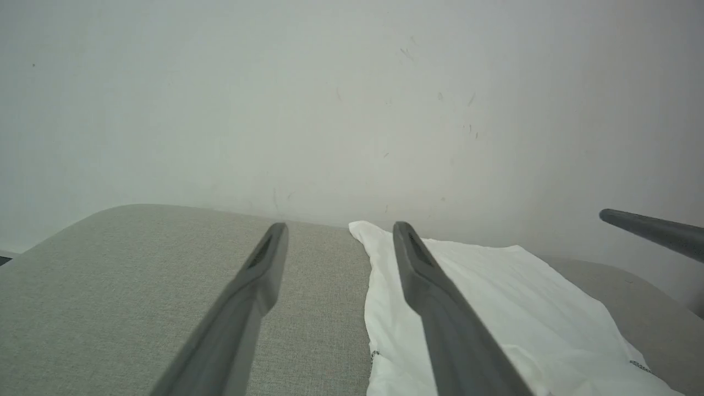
<question>is the spot at (616, 76) closer than 21cm to the camera</question>
<answer>no</answer>
<question>Find the depth of the spot at (67, 63). Tell me briefly.</question>
<answer>The spot at (67, 63) appears at a camera distance of 51.2cm.</answer>
<question>Looking at this photo, would you say the spot at (464, 278) is nearer to the camera than the spot at (603, 361)?</question>
<answer>no</answer>
<question>How far away does the spot at (313, 132) sit from the point where this was shot? Tell me briefly.</question>
<answer>The camera is separated from the spot at (313, 132) by 56.8cm.</answer>
<question>distance from camera to the spot at (608, 103)? Tell me briefly.</question>
<answer>From the lens, the spot at (608, 103) is about 53.4cm away.</answer>
<question>Is the spot at (577, 45) less than 100cm out from the lens?</question>
<answer>yes</answer>
